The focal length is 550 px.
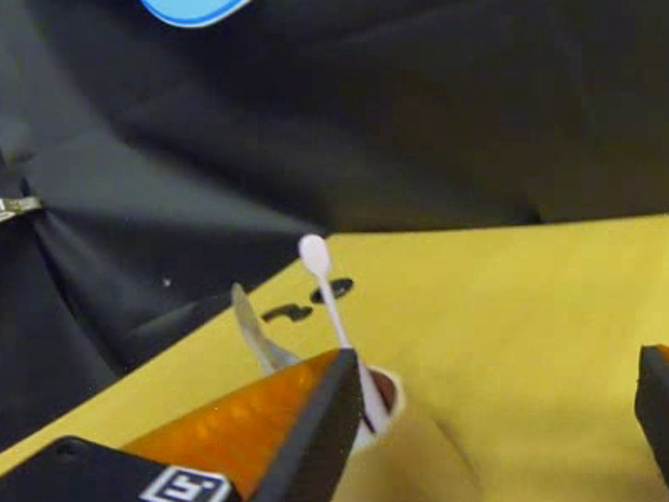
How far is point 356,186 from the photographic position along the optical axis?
0.585 metres

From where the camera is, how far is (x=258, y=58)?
1.713 feet

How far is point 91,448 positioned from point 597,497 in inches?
9.06

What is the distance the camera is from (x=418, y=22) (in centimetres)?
39.0

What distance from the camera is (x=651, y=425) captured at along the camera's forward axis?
12.2 cm

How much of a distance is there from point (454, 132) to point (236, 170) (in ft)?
1.069

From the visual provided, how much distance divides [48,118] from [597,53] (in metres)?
0.972

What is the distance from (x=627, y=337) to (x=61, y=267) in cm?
96.3

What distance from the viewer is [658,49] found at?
0.297 m

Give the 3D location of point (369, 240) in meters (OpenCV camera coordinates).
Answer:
(0.041, -0.014, 0.633)

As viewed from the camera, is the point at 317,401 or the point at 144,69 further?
the point at 144,69

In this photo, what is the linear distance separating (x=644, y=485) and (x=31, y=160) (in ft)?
3.511

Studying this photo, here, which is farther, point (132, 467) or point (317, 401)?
point (317, 401)

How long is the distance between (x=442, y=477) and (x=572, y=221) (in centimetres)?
31.9

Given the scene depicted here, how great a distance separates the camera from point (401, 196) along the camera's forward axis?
0.560 metres

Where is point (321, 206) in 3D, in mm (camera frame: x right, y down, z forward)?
(-16, -59, 644)

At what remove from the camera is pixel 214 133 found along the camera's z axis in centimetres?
65.6

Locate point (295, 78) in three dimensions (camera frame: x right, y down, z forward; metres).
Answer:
(-0.043, -0.190, 0.515)

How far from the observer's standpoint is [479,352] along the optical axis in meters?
0.364

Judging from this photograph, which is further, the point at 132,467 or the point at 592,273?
the point at 592,273

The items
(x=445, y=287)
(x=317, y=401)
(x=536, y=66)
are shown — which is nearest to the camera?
(x=317, y=401)

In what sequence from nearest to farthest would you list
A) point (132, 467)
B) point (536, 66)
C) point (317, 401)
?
1. point (132, 467)
2. point (317, 401)
3. point (536, 66)

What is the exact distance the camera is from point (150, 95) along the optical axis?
2.228 ft
